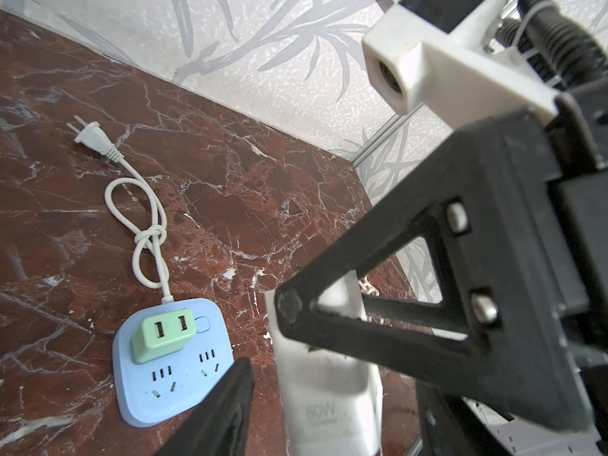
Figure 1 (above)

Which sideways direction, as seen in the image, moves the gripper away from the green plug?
right
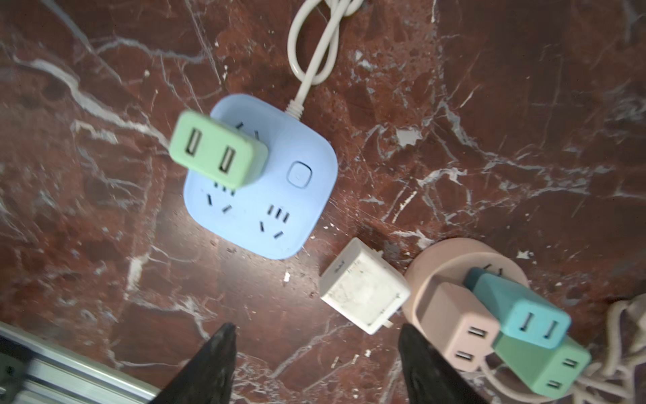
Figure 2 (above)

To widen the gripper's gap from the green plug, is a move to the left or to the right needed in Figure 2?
left
